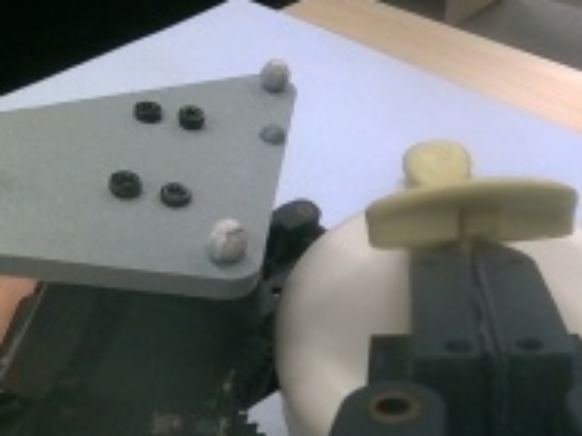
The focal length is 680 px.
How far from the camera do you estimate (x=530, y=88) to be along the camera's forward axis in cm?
44.8

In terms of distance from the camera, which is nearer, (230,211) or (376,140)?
(230,211)

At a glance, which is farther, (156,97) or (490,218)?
(156,97)

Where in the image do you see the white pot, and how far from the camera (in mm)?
[342,326], 114 mm

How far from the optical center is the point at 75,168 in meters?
0.10

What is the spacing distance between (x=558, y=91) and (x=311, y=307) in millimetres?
377

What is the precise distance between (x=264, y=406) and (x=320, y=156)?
164 mm

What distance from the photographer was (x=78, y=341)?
0.11 meters

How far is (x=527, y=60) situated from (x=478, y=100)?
104 mm

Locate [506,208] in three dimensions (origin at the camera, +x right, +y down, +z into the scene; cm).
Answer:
(3.2, -0.1, 9.7)

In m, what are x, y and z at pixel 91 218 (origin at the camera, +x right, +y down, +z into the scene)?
(-0.026, 0.000, 0.096)

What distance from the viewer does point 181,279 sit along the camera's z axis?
0.299 ft

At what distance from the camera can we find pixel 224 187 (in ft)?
0.35

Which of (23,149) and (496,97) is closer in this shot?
(23,149)

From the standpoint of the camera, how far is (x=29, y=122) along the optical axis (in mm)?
110

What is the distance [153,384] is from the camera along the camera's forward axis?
0.384 ft

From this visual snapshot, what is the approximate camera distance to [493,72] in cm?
46.8

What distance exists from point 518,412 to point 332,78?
1.275ft
